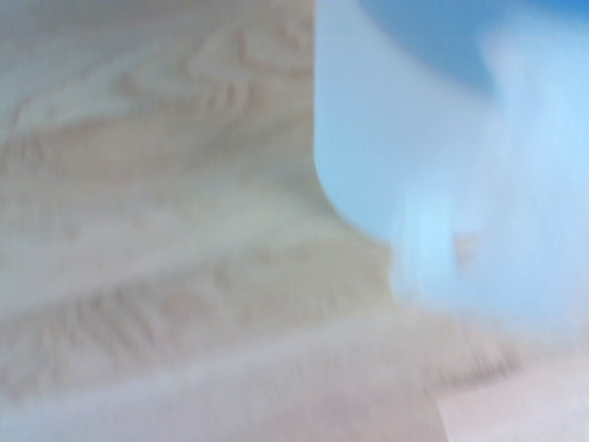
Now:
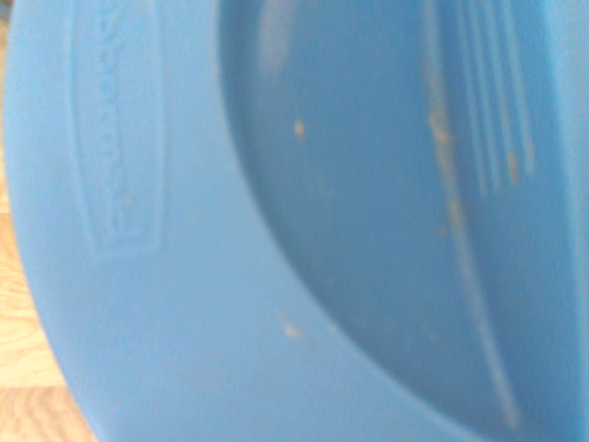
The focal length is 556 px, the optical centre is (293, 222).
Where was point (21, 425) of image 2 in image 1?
[79, 333]
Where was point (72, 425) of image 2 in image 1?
[131, 321]
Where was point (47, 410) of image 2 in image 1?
[103, 312]
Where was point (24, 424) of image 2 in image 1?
[81, 331]
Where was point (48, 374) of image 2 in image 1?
[97, 279]
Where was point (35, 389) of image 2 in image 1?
[87, 296]
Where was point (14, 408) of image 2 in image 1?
[68, 318]
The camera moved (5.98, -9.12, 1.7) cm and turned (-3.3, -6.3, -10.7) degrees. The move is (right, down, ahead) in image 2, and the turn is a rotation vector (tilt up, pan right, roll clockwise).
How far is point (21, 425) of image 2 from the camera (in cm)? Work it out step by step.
Same point in image 1: (79, 333)
Lens distortion: small
Corrected for the turn = (79, 333) rotated by (3.3, 6.3, 10.7) degrees = (135, 263)
Parallax in y = 263 - 425 = -162 px
Pixels from centre = 263 - 222 = 41 px
Depth = (focal length * move down - pixels from centre * move ahead) / parallax = (556 * (-9.12) - 41 * 1.7) / (-162) = (-5070.72 - 69.7) / (-162) = -5140.42 / (-162) = 31.7 cm
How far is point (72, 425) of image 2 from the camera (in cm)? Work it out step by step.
Same point in image 1: (131, 321)
Lens distortion: small
Corrected for the turn = (131, 321) rotated by (3.3, 6.3, 10.7) degrees = (184, 261)
Parallax in y = 261 - 425 = -164 px
Pixels from centre = 261 - 222 = 39 px
Depth = (focal length * move down - pixels from centre * move ahead) / parallax = (556 * (-9.12) - 39 * 1.7) / (-164) = (-5070.72 - 66.3) / (-164) = -5137.02 / (-164) = 31.3 cm
